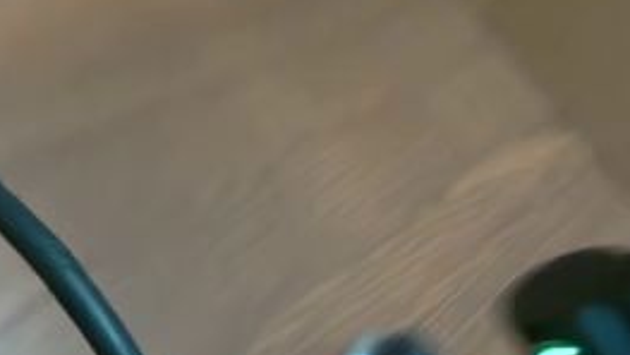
Input: Checking: how far is point (281, 214) from my camera right now?
Output: 66.9 cm
Input: Any idea how far point (231, 238) is from point (262, 313)?
Output: 6.5 cm
Input: For this image, determine the depth of point (53, 185).
Output: 56.7 cm
Input: Camera-to-point (370, 243) range?
Output: 70.7 cm
Input: please estimate depth for point (161, 39)
Output: 69.7 cm
Input: How far is point (231, 238) from where the picture was taken?
Output: 63.0 cm
Input: Let me know whether point (161, 310) is farther from the camera than 29 cm. Return a boolean.
Output: true
Input: What's the distance from my viewpoint to point (262, 313)?
Output: 61.1 cm
